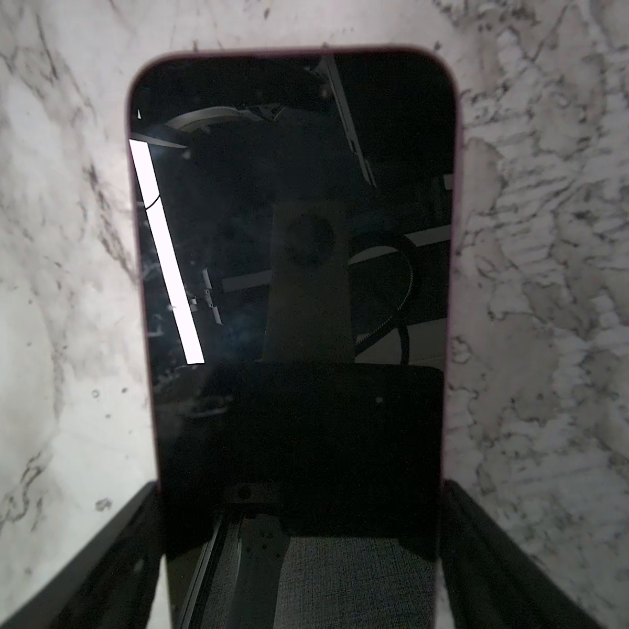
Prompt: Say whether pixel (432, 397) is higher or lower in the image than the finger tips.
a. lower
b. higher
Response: b

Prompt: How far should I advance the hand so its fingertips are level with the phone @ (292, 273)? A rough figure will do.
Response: 21 millimetres

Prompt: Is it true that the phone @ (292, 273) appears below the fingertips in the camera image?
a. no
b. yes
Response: a

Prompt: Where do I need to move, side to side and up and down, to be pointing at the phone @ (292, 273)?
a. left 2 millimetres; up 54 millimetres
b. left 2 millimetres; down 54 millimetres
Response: a

